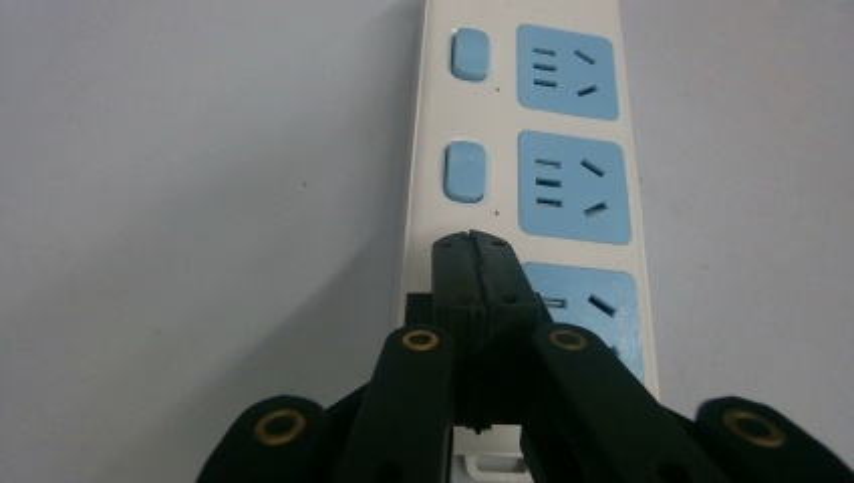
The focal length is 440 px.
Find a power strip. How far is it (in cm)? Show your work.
Pixel: (522, 170)
Edges: (409, 197), (639, 197)
Apparent size = 639 - 409 = 230 px
Actual size ≈ 7.1 cm
Depth = focal length × actual size / apparent size = 440 × 7.1 / 230 = 13.6 cm
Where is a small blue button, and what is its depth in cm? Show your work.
Pixel: (470, 51)
Edges: (452, 55), (488, 55)
Apparent size = 488 - 452 = 36 px
Actual size ≈ 1.2 cm
Depth = focal length × actual size / apparent size = 440 × 1.2 / 36 = 14.7 cm
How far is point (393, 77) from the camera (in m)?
0.169
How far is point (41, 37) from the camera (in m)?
0.154
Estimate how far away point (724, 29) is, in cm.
20.2
